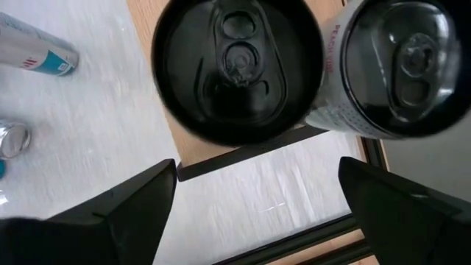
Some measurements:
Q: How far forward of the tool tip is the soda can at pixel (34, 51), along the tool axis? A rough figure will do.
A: 0.18 meters.
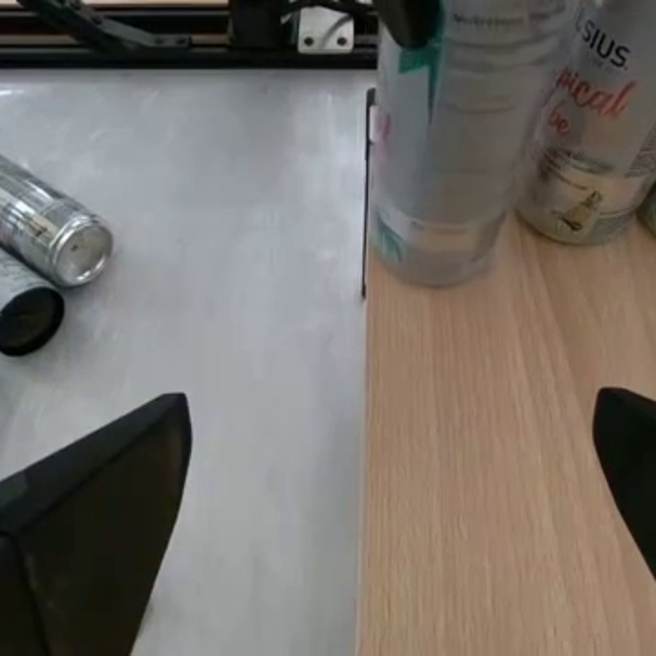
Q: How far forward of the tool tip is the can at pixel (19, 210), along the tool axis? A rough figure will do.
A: 0.32 meters.
